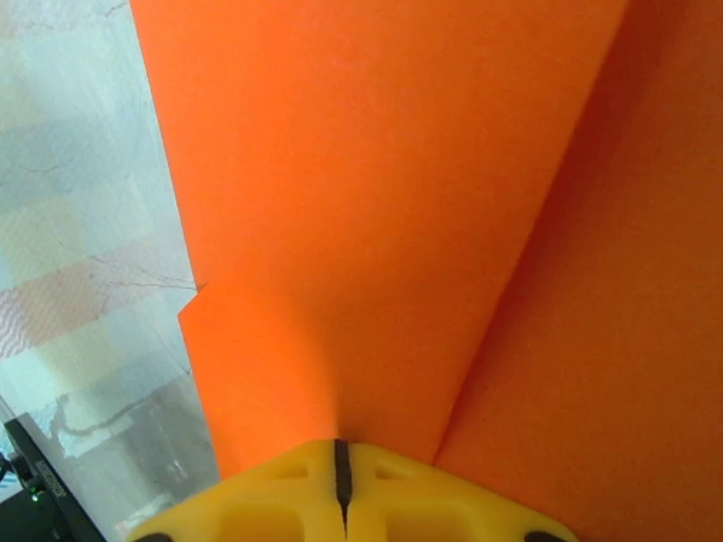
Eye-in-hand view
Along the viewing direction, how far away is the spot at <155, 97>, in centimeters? Around 9.3 centimeters.
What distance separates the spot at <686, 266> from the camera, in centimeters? About 4.6 centimeters.
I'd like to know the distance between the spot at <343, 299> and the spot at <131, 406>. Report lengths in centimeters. roughly 13.3 centimeters
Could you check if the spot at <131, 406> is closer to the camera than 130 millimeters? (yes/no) No.
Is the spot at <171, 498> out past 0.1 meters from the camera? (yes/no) Yes.
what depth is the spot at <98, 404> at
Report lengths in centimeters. Depth: 21.6 centimeters.
